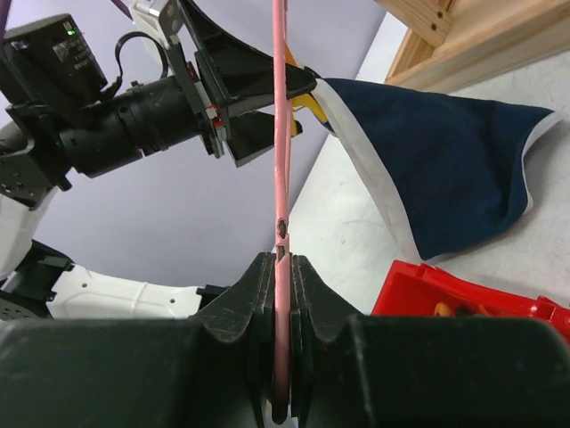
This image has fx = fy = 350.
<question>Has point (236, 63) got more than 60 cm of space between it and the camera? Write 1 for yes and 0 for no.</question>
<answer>0</answer>
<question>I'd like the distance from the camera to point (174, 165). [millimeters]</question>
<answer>731 mm</answer>
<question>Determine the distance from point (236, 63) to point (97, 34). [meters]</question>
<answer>0.532 m</answer>
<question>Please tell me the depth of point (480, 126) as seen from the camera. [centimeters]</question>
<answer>31.7 cm</answer>
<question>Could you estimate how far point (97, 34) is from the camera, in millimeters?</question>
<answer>649 mm</answer>
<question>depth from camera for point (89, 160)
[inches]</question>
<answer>11.3 in</answer>
